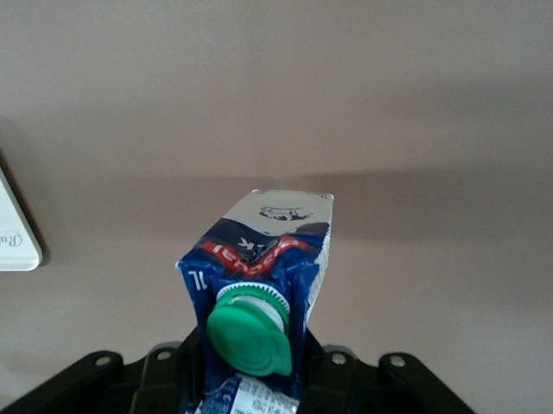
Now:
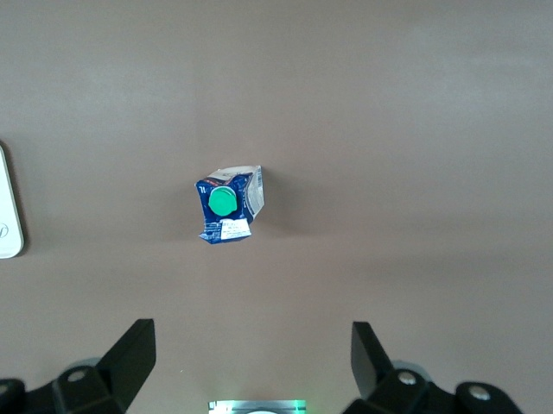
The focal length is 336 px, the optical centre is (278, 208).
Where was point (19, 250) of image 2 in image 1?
[39, 260]
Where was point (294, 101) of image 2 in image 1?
[415, 59]
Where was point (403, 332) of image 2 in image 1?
[524, 377]
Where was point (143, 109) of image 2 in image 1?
[164, 79]
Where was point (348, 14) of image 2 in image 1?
out of view
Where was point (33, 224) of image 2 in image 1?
[47, 232]
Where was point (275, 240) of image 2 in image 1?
[361, 264]
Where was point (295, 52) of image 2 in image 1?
out of view
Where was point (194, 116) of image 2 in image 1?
[245, 89]
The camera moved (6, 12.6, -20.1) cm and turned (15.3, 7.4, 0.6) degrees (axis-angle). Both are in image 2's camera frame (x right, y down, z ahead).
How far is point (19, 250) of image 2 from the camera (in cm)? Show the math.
Match in image 1: (39, 260)
Lens distortion: small
Without the rotation = (39, 260) rotated by (-15.3, -7.4, -0.6) degrees = (-59, 374)
Shift in y = 374 - 250 = 124 px
Pixels from centre = 374 - 208 = 166 px
Depth = (focal length * move down - pixels from centre * move ahead) / shift = (336 * 12.6 - 166 * (-20.1)) / 124 = (4233.6 - (-3336.6)) / 124 = 7570.2 / 124 = 61.0 cm
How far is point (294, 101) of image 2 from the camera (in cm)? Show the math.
Match in image 1: (415, 59)
Lens distortion: small
Without the rotation = (415, 59) rotated by (-15.3, -7.4, -0.6) degrees = (358, 160)
Shift in x = 358 - 294 = 64 px
Pixels from centre = 358 - 278 = 80 px
Depth = (focal length * move right - pixels from centre * move ahead) / shift = (336 * 6 - 80 * (-20.1)) / 64 = (2016 - (-1608)) / 64 = 3624 / 64 = 56.6 cm
